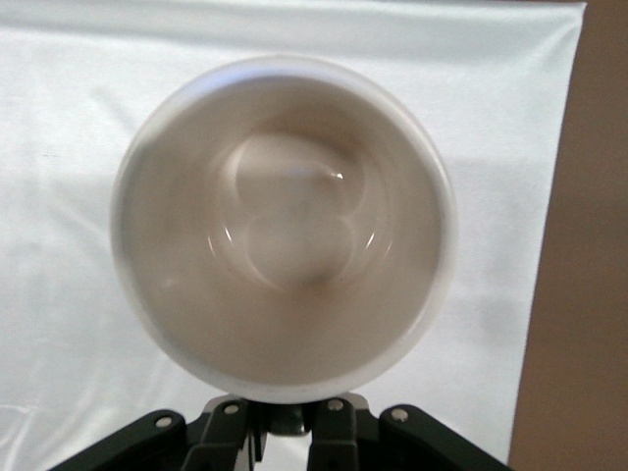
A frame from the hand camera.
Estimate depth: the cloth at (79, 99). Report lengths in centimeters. 28.4 cm.
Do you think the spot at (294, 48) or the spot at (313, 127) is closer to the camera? The spot at (313, 127).
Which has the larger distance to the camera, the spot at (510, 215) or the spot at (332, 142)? The spot at (510, 215).
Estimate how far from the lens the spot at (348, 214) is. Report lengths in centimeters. 16.9 cm.
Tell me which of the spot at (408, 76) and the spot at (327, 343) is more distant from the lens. The spot at (408, 76).
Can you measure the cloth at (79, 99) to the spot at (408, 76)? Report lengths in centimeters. 24.6 cm.
